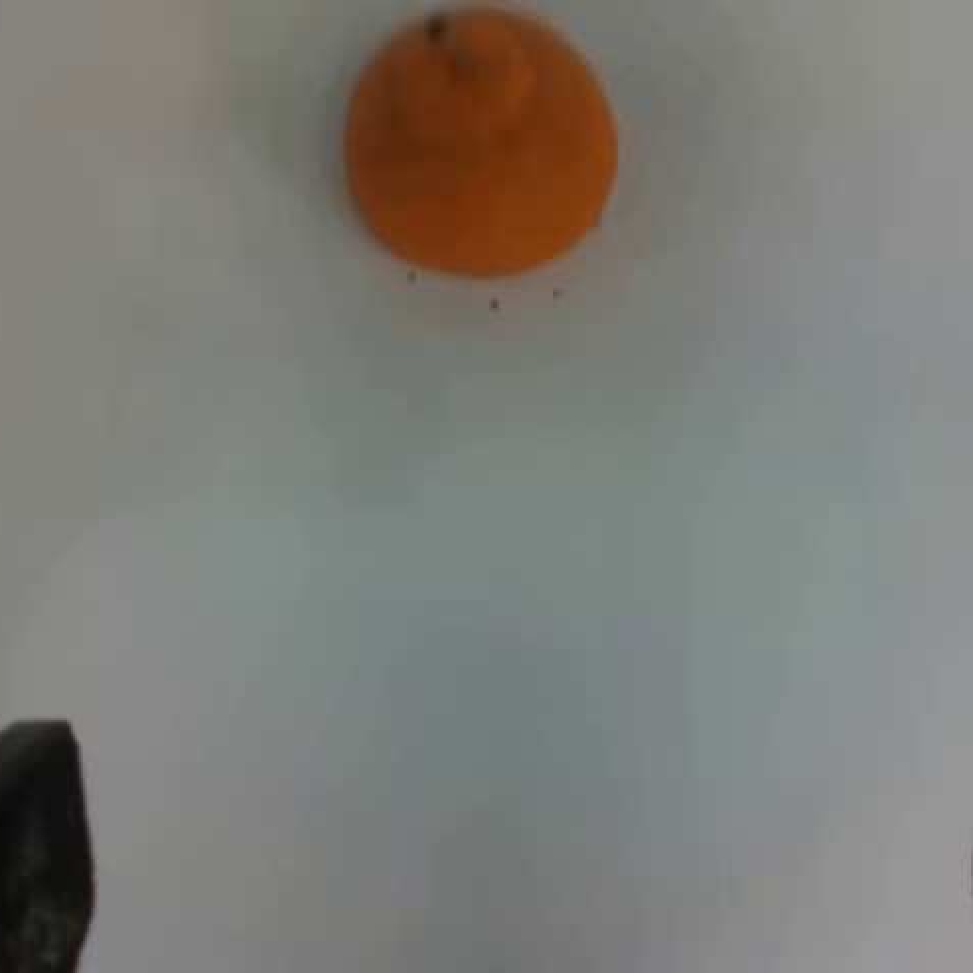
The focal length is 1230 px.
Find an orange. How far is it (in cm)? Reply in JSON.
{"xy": [481, 142], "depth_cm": 35.7}
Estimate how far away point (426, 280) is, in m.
0.407
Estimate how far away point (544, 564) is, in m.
0.380
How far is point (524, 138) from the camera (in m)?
0.360
